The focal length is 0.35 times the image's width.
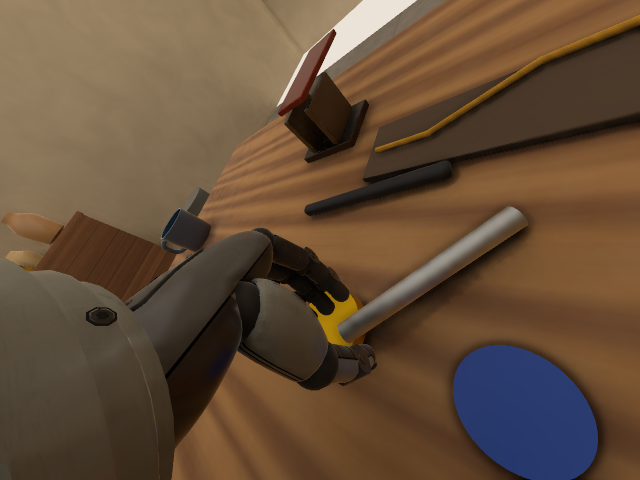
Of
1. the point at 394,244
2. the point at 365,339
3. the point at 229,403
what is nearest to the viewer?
the point at 365,339

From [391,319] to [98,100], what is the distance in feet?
11.43

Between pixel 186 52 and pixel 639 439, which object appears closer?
pixel 639 439

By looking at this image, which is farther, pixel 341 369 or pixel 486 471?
pixel 486 471

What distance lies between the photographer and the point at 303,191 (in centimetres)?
37.3

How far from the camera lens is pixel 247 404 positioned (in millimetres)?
247

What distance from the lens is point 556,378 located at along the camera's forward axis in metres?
0.11

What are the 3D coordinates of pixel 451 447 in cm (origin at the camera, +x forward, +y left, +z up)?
(13.0, -7.1, -11.2)

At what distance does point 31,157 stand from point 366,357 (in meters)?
3.32

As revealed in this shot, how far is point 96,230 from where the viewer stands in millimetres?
2043

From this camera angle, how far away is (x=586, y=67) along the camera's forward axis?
0.17 meters

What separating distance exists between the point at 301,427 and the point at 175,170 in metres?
3.30

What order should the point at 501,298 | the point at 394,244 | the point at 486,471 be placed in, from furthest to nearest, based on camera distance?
the point at 394,244
the point at 501,298
the point at 486,471

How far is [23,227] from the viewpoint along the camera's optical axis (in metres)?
1.80

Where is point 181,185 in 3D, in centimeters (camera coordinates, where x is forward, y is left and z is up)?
(289.8, 166.0, 65.3)

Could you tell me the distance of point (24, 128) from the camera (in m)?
2.08

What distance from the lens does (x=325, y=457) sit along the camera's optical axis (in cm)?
17.2

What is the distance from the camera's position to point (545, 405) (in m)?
0.11

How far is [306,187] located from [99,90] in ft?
10.83

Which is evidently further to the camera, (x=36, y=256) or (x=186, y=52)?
(x=186, y=52)

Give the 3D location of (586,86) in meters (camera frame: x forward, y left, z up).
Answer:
(0.159, -0.175, 0.101)

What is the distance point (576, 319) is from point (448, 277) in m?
0.06

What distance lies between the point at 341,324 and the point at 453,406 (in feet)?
0.26
